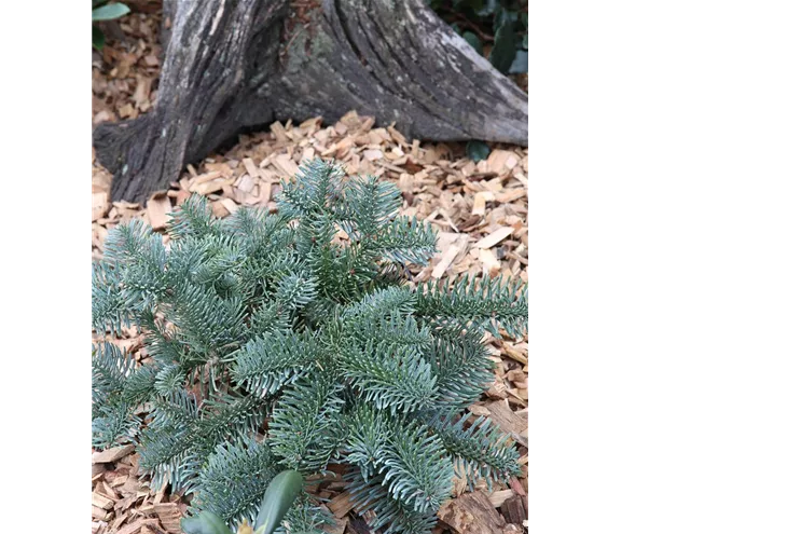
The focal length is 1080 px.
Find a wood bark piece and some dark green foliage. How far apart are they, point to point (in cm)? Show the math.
Wood bark piece: pixel (472, 524), depth ≈ 104.6 cm
Dark green foliage: pixel (302, 354), depth ≈ 98.9 cm
Gap in the image plane ≈ 23.5 cm
Depth gap = 104.6 - 98.9 = 5.7 cm
Straight-line distance = √(gap in the image plane² + depth gap²) = √(23.5² + 5.7²) = 24.2 cm
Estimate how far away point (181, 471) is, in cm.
102.8
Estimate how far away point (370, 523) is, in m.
1.029
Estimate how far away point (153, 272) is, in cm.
103.3
